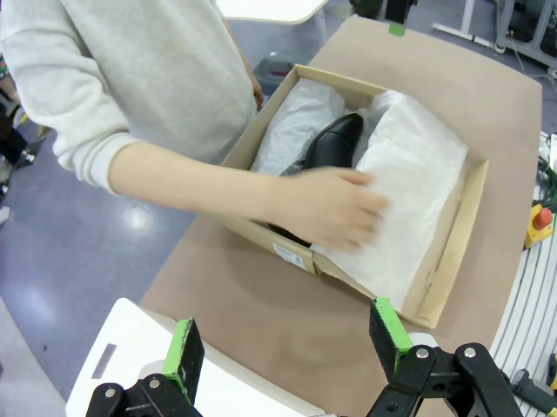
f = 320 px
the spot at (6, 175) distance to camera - 237.5 centimeters
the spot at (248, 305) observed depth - 52.9 centimeters
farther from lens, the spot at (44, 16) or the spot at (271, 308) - the spot at (271, 308)
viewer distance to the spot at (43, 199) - 213.8 centimeters
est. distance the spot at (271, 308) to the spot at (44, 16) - 59.2 centimeters
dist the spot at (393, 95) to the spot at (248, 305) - 44.3 centimeters
